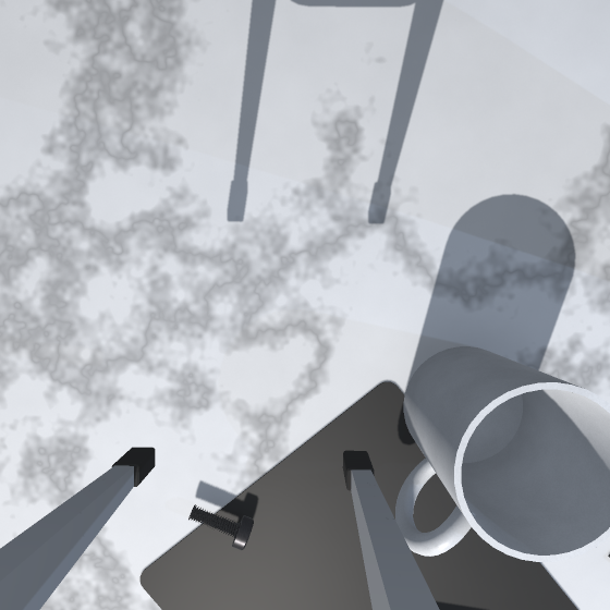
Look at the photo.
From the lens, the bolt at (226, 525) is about 26 centimeters away.
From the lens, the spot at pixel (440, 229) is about 26 centimeters away.
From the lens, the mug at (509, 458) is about 25 centimeters away.
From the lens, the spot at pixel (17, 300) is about 27 centimeters away.
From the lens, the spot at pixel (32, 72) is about 26 centimeters away.
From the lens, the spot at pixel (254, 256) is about 26 centimeters away.
